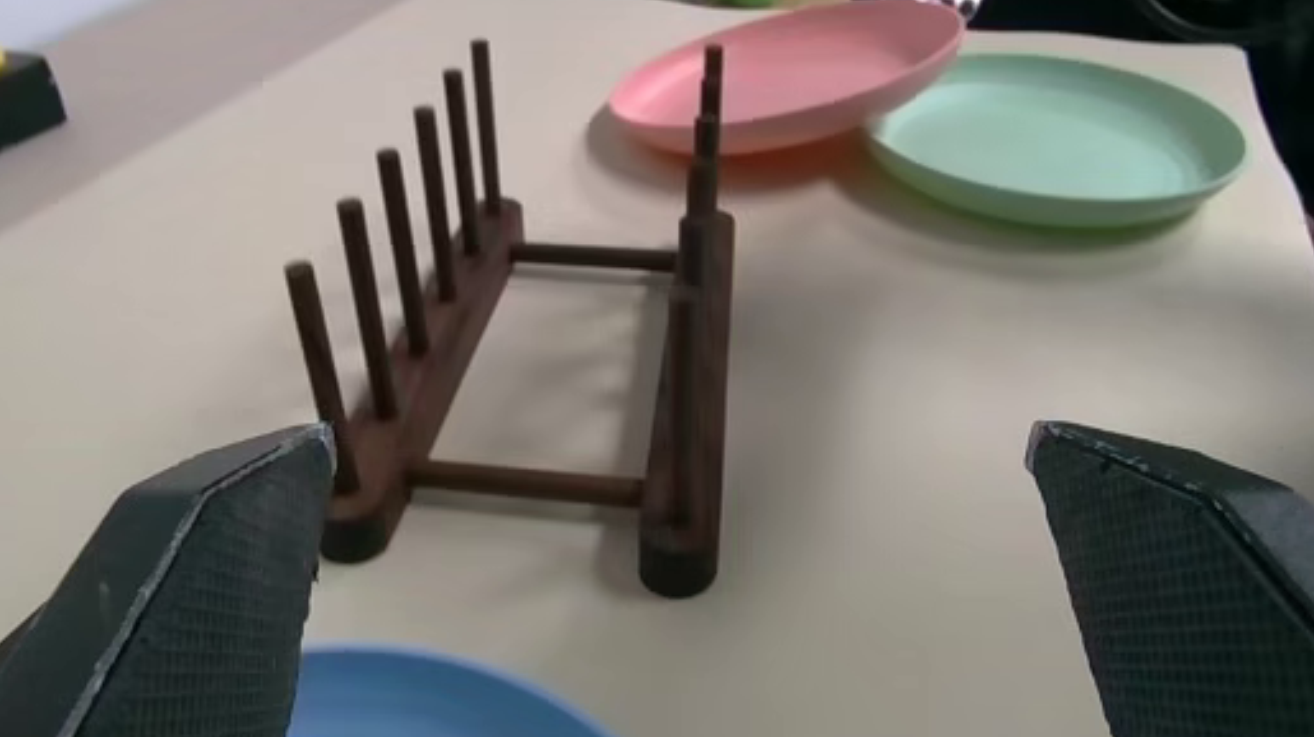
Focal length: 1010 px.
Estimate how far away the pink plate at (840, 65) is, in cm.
54.4
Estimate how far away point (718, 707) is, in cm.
24.8
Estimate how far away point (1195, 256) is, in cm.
42.9
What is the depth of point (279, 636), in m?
0.086
